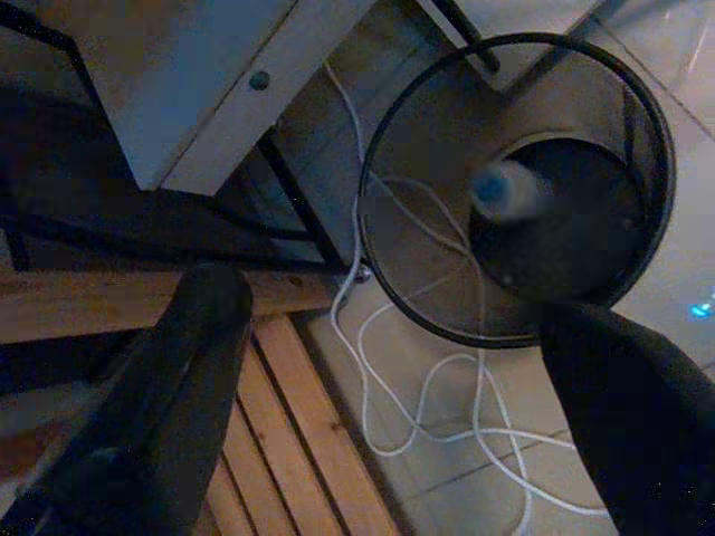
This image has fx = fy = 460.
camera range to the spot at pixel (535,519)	24.9 inches.
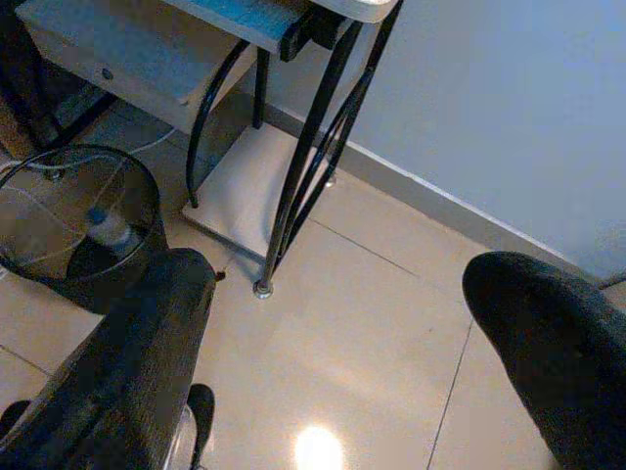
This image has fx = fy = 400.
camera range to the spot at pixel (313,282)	35.8 inches.
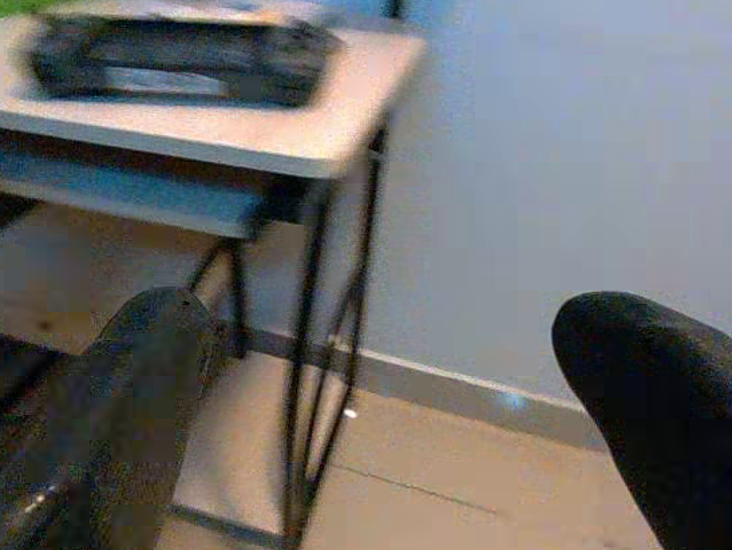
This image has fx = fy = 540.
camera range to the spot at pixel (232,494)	32.9 inches.
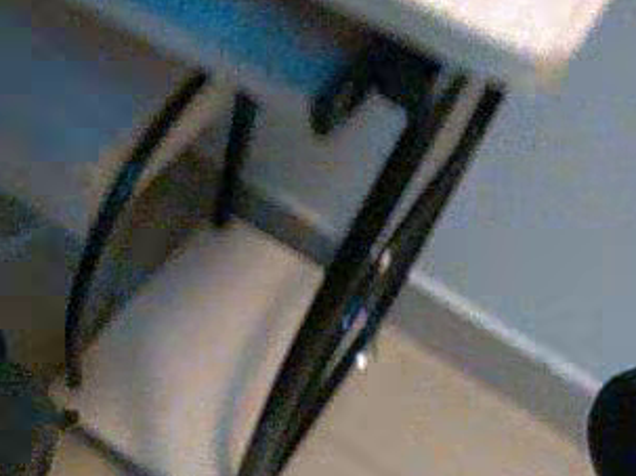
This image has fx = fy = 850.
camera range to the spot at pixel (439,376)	40.5 inches.
